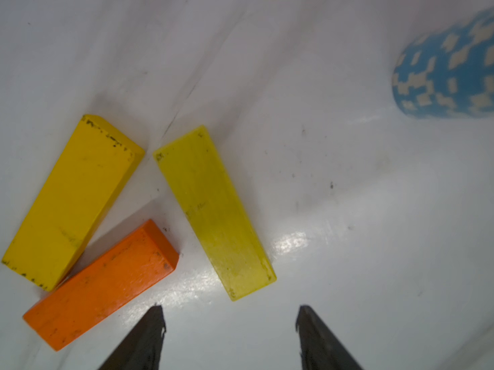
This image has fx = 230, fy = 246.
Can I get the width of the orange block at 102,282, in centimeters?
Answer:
2.8 centimeters, roughly.
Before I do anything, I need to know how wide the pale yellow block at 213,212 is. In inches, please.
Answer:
Approximately 1.1 inches.
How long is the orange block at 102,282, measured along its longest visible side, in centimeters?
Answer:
Roughly 9.0 centimeters.
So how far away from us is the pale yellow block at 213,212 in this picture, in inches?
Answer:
It's about 4.5 inches away.
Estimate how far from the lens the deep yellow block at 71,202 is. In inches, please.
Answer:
4.4 inches or so.
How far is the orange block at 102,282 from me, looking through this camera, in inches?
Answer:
Roughly 4.9 inches from the viewpoint.
